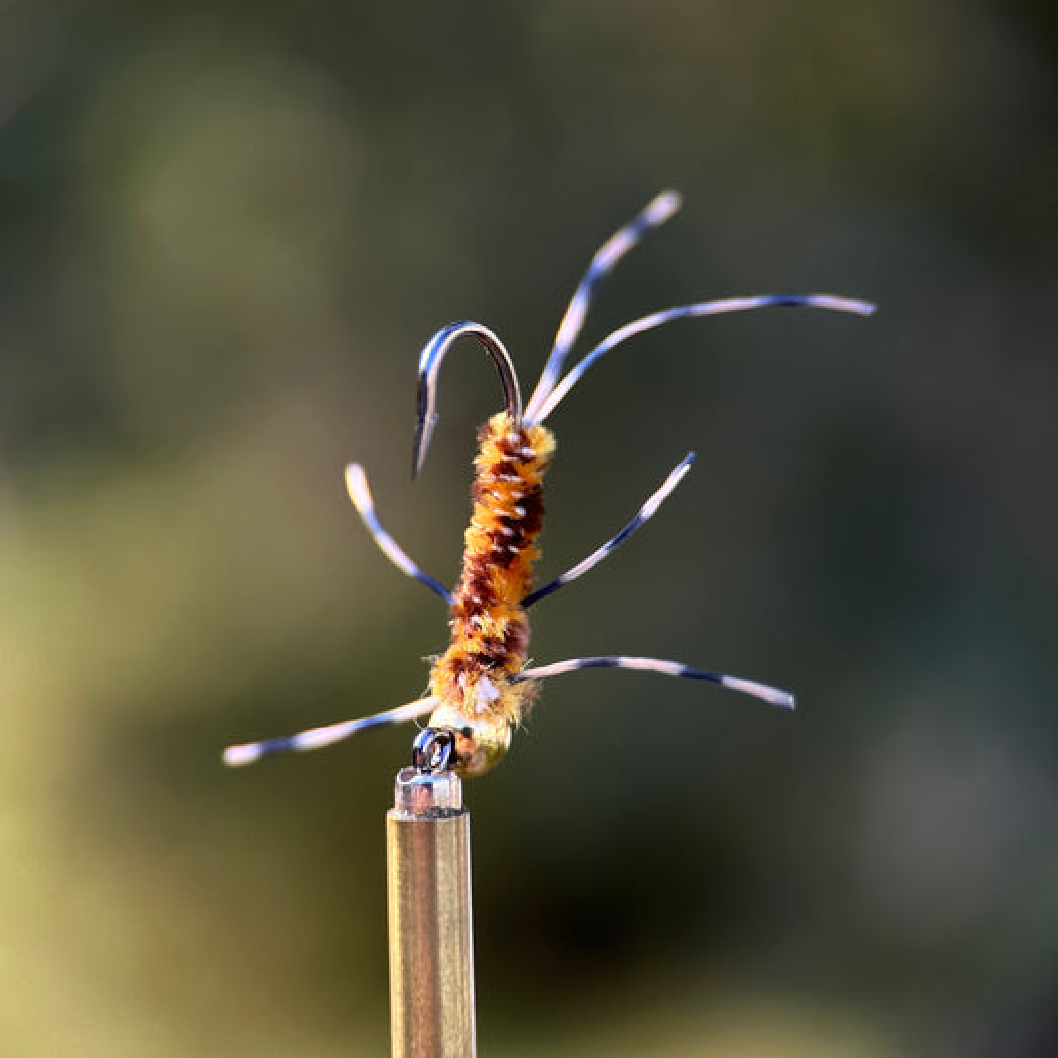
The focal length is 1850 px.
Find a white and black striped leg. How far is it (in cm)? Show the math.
Pixel: (685, 314)
Edge pixels: (534, 397), (868, 302)
Size in pixels = √((868 − 534)² + (397 − 302)²) = 347 px
True size ≈ 1.5 cm
Distance = focal length × true size ÷ size in pixels = 1850 × 1.5 ÷ 347 = 8.0 cm
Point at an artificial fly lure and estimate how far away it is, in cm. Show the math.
Pixel: (511, 542)
Edge pixels: (415, 763), (677, 197)
Size in pixels = √((677 − 415)² + (763 − 197)²) = 624 px
True size ≈ 2.7 cm
Distance = focal length × true size ÷ size in pixels = 1850 × 2.7 ÷ 624 = 8.0 cm
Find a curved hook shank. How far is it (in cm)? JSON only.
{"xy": [433, 368], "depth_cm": 7.3}
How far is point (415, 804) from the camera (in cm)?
7.7
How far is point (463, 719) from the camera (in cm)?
7.9
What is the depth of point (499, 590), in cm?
7.9
